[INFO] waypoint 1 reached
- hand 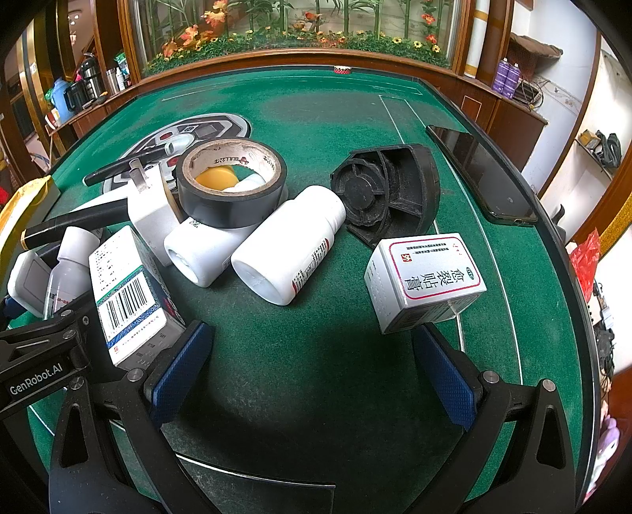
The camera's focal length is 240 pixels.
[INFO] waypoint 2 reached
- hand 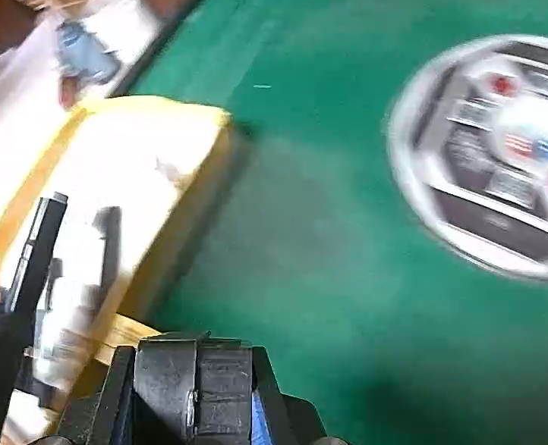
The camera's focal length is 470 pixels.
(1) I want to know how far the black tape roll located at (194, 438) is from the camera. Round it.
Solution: 9 cm
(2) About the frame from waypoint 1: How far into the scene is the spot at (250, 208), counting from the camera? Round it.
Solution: 11 cm
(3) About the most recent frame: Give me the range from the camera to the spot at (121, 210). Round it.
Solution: 33 cm
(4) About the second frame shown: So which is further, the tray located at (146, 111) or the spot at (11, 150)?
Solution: the spot at (11, 150)
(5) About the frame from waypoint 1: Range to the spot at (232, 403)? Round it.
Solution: 9 cm
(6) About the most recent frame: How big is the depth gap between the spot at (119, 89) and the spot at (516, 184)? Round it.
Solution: 23 cm
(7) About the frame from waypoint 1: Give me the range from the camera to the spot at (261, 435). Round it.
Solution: 8 cm
